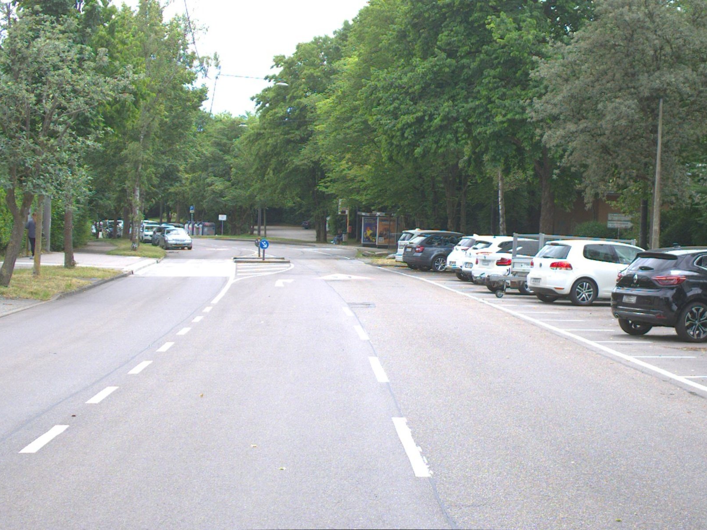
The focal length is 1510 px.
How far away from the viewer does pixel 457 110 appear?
175 feet

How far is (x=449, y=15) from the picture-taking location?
58997 mm

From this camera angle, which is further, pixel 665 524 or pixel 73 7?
pixel 73 7

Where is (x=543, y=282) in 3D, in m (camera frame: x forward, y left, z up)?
(34.45, -4.32, -0.40)

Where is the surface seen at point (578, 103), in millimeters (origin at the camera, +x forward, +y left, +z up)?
(42965, -6398, 4556)

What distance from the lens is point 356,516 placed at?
8379 mm

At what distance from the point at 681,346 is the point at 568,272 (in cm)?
1184

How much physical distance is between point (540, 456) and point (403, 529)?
2.76m

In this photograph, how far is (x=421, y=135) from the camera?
54.3 m

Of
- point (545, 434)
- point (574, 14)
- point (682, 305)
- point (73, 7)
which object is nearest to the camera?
point (545, 434)

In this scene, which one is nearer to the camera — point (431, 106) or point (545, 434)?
point (545, 434)

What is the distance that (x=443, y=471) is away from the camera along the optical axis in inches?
388

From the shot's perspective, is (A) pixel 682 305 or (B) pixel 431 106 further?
(B) pixel 431 106

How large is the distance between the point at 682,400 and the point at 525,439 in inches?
138

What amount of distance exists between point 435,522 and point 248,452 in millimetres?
2855

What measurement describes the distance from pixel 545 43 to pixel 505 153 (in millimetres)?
4159

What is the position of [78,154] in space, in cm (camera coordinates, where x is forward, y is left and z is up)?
(3244, 588, 236)

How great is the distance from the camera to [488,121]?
53237 mm

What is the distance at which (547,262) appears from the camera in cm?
3459

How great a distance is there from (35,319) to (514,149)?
30498 millimetres

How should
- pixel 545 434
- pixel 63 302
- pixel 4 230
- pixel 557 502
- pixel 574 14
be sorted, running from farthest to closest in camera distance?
1. pixel 574 14
2. pixel 4 230
3. pixel 63 302
4. pixel 545 434
5. pixel 557 502

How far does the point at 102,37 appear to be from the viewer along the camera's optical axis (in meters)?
37.9

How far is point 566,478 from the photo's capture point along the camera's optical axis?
965cm
